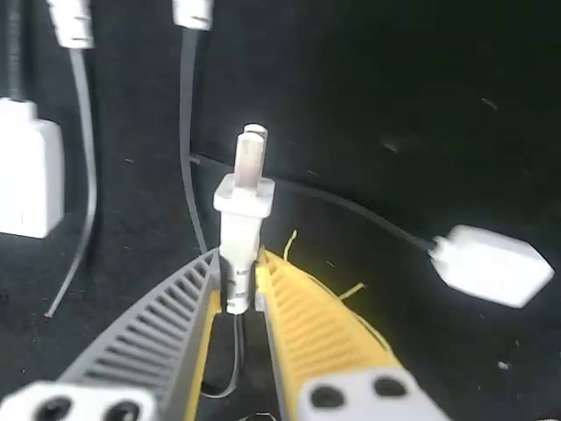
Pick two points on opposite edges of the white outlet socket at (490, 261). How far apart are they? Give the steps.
Physical span ≈ 3.3 cm
Opposite edges: (479, 297), (499, 234)
Span in the image = sqrt((499 - 479)^2 + (297 - 234)^2) = 66 px
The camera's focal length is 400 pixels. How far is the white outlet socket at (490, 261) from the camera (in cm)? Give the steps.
Depth = focal length * physical span / span in the image = 400 * 3.3 / 66 = 20.0 cm
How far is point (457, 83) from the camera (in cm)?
16.3
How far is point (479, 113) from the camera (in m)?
0.169
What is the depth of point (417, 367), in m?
0.244
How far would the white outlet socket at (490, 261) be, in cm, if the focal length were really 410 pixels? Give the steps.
Depth = focal length * physical span / span in the image = 410 * 3.3 / 66 = 20.5 cm
